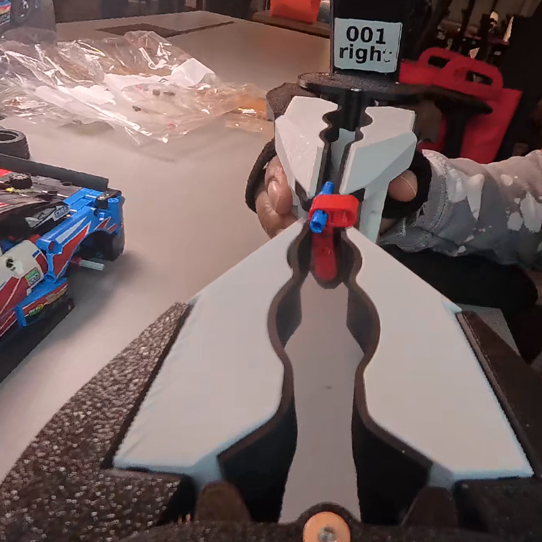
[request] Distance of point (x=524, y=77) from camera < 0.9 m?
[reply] No.
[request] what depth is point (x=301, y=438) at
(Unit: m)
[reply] 0.234 m.
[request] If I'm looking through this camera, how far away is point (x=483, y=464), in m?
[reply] 0.060 m.
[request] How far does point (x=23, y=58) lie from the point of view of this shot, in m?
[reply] 0.553 m.
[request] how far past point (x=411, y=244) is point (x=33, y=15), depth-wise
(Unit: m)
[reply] 0.268 m.
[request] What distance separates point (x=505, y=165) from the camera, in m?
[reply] 0.370 m.
